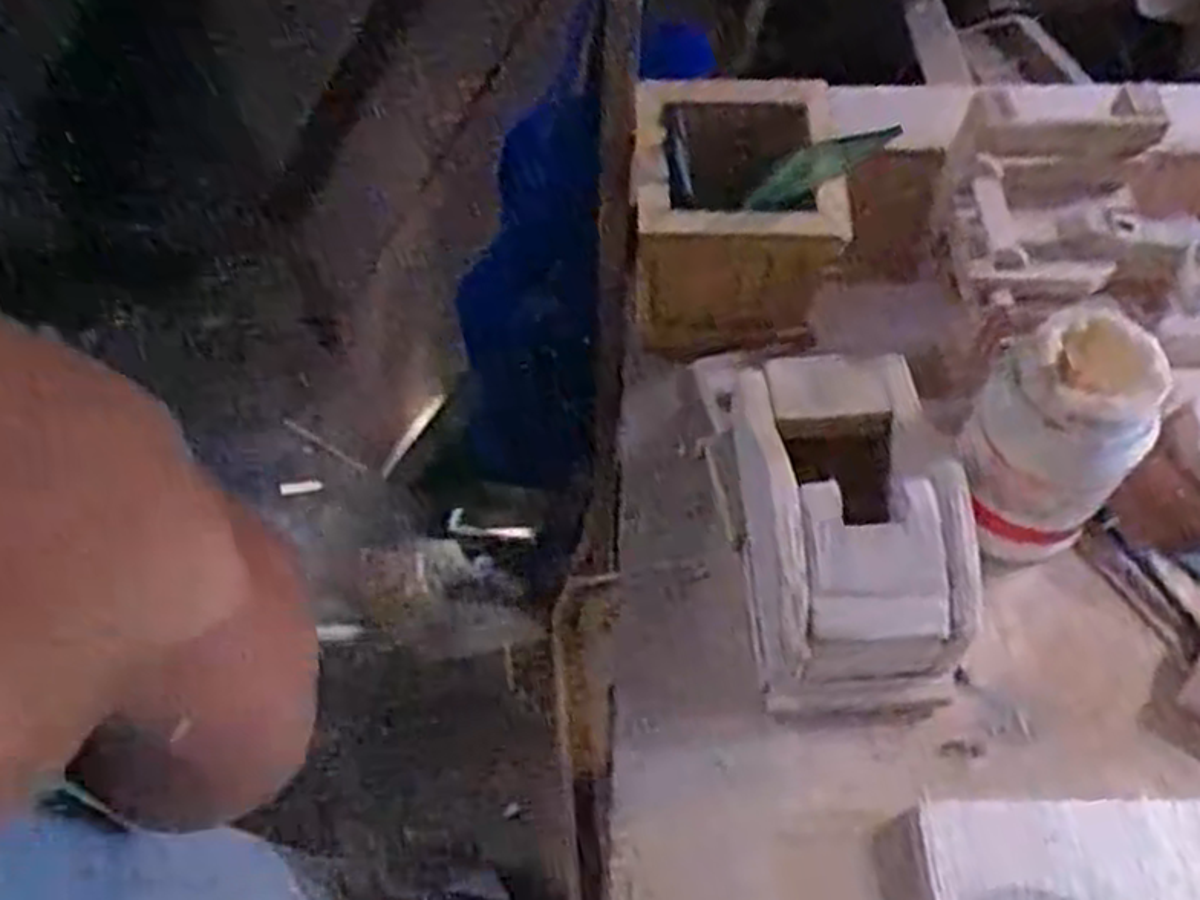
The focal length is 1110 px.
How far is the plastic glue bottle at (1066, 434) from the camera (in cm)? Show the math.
Endpoints: (1155, 336), (980, 545)
True span: about 13.5 cm
Span in pixels = sqrt((1155 - 980)^2 + (545 - 336)^2) = 273 px
Depth = focal length * true span / span in pixels = 1110 * 13.5 / 273 = 54.9 cm
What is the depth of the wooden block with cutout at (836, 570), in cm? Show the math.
Endpoints: (832, 353), (832, 713)
True span: about 18.3 cm
Span in pixels = 713 - 353 = 360 px
Depth = focal length * true span / span in pixels = 1110 * 18.3 / 360 = 56.4 cm
